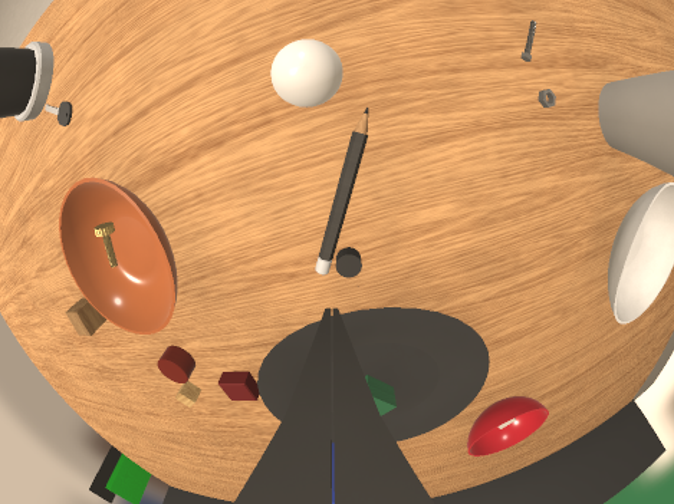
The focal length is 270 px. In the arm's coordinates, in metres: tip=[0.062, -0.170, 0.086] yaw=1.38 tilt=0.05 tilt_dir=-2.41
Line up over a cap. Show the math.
Cap: pixel (348, 262)
Spot straight below the gripper: (335, 252)
Error right in the picture ≈ 0.009 m
Error up in the picture ≈ -0.001 m
Picture right, in the arm's axes = (cos(yaw), sin(yaw)) = (cos(1.38), sin(1.38)) = (0.190, 0.982)
Picture up, in the arm's axes = (-sin(yaw), cos(yaw)) = (-0.982, 0.190)
Move = error right * picture right + error up * picture up = 0.009 * (0.190, 0.982) + (-0.001) * (-0.982, 0.190) = (0.003, 0.009) m
Goal = tip + move = (0.062, -0.170) + (0.003, 0.009) = (0.065, -0.161) m
Distance to move = sqrt(0.003^2 + 0.009^2) = 0.009 m
Already lined up (within 0.02 m)? 0.009 < 0.02, so yes
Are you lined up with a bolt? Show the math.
Bolt: pixel (105, 234)
Spot straight below the gripper: (335, 252)
Error right in the picture ≈ -0.190 m
Error up in the picture ≈ 0.021 m
Picture right, in the arm's axes = (cos(yaw), sin(yaw)) = (cos(1.38), sin(1.38)) = (0.190, 0.982)
Picture up, in the arm's axes = (-sin(yaw), cos(yaw)) = (-0.982, 0.190)
Move = error right * picture right + error up * picture up = -0.190 * (0.190, 0.982) + 0.021 * (-0.982, 0.190) = (-0.057, -0.183) m
Goal = tip + move = (0.062, -0.170) + (-0.057, -0.183) = (0.005, -0.353) m
Distance to move = sqrt((-0.057)^2 + (-0.183)^2) = 0.192 m
Lined up (within 0.02 m)? 0.192 >= 0.02, so no
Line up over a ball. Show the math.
Ball: pixel (306, 72)
Spot straight below the gripper: (335, 252)
Error right in the picture ≈ -0.013 m
Error up in the picture ≈ 0.114 m
Picture right, in the arm's axes = (cos(yaw), sin(yaw)) = (cos(1.38), sin(1.38)) = (0.190, 0.982)
Picture up, in the arm's axes = (-sin(yaw), cos(yaw)) = (-0.982, 0.190)
Move = error right * picture right + error up * picture up = -0.013 * (0.190, 0.982) + 0.114 * (-0.982, 0.190) = (-0.114, 0.009) m
Goal = tip + move = (0.062, -0.170) + (-0.114, 0.009) = (-0.052, -0.161) m
Distance to move = sqrt((-0.114)^2 + 0.009^2) = 0.114 m
Already lined up (within 0.02 m)? 0.114 >= 0.02, so no
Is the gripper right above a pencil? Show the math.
Pencil: pixel (342, 194)
Spot straight below the gripper: (335, 252)
Error right in the picture ≈ 0.005 m
Error up in the picture ≈ 0.044 m
Picture right, in the arm's axes = (cos(yaw), sin(yaw)) = (cos(1.38), sin(1.38)) = (0.190, 0.982)
Picture up, in the arm's axes = (-sin(yaw), cos(yaw)) = (-0.982, 0.190)
Move = error right * picture right + error up * picture up = 0.005 * (0.190, 0.982) + 0.044 * (-0.982, 0.190) = (-0.042, 0.013) m
Goal = tip + move = (0.062, -0.170) + (-0.042, 0.013) = (0.020, -0.157) m
Distance to move = sqrt((-0.042)^2 + 0.013^2) = 0.044 m
Lined up (within 0.02 m)? 0.044 >= 0.02, so no
